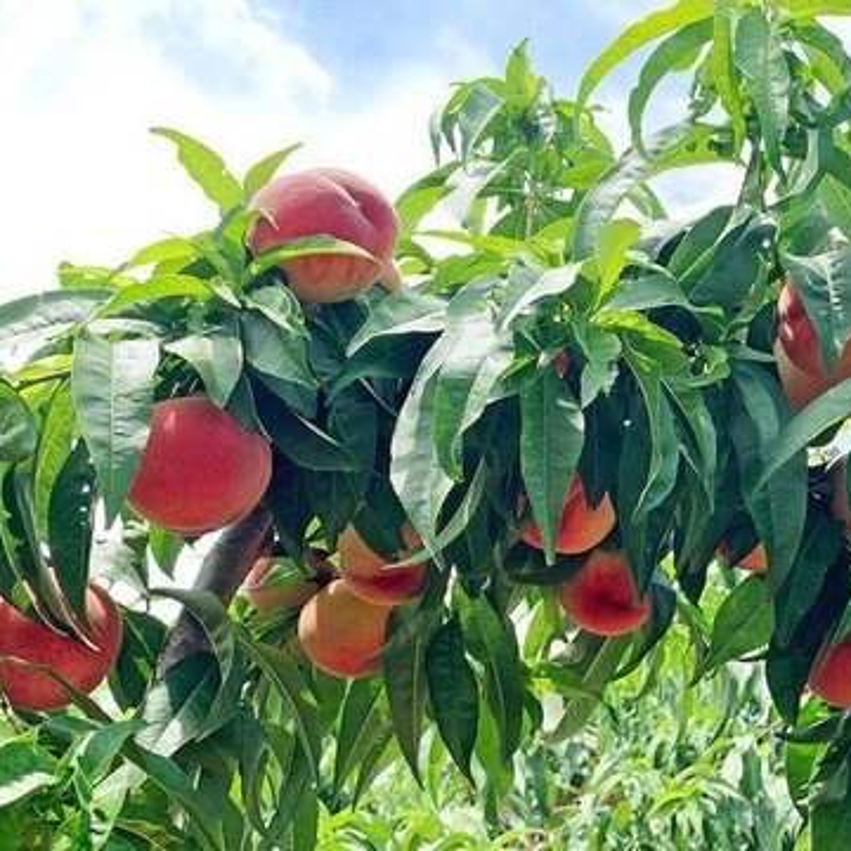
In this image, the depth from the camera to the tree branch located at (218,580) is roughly 1.6 m.
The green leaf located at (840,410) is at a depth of 1.3 m.
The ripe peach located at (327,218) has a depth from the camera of 1.5 m.
